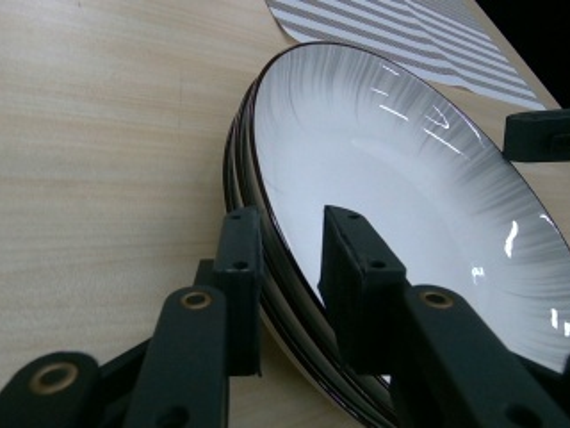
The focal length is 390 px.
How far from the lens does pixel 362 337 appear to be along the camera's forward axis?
78 millimetres

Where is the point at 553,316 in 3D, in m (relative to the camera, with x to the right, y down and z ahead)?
(0.129, 0.050, 0.194)

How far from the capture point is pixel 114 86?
0.164 meters

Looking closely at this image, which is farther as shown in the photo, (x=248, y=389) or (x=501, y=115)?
(x=501, y=115)

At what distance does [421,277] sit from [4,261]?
0.177 metres

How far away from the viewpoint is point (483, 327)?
2.50 inches

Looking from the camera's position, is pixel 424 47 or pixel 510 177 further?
pixel 424 47

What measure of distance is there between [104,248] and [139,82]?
0.086 metres

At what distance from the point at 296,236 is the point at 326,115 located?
0.075m

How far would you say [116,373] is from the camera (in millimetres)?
62

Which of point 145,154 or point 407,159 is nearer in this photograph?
point 145,154

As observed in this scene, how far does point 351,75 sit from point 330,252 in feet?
0.476

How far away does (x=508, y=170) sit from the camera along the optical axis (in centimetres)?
22.7

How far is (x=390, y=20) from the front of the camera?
15.62 inches

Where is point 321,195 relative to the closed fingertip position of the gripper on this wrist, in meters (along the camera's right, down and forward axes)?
(0.015, -0.017, 0.075)

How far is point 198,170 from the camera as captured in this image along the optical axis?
0.166m

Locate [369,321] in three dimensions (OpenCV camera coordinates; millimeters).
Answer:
(16, 21, 77)

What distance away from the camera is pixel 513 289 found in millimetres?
206

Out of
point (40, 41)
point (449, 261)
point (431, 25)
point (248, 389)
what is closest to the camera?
point (248, 389)

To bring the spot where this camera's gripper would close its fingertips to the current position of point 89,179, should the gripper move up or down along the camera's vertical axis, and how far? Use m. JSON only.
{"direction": "up", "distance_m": 0.020}

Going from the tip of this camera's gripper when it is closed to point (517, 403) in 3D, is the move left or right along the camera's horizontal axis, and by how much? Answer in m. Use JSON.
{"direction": "right", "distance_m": 0.026}

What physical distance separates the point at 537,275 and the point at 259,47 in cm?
20.4

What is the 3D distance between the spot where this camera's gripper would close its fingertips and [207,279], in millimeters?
41

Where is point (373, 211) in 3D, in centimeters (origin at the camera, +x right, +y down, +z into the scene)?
(4.5, -0.1, 20.4)

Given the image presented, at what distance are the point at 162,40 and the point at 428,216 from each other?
173 mm

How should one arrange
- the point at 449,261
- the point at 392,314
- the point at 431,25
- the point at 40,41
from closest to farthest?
the point at 392,314 < the point at 40,41 < the point at 449,261 < the point at 431,25

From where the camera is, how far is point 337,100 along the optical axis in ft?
0.685
